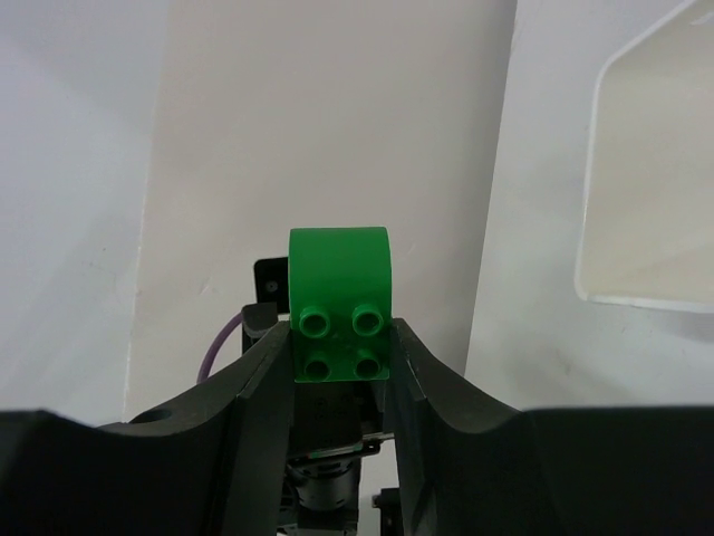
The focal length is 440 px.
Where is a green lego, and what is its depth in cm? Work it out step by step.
Location: (340, 267)
Endpoints: (340, 229), (340, 380)
Size in pixels = 380 − 229 = 151 px
Actual size ≈ 4.7 cm
Depth = focal length × actual size ÷ size in pixels = 440 × 4.7 ÷ 151 = 13.7 cm
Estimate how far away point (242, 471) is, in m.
0.078
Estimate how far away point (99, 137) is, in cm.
70.9
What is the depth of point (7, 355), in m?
0.724
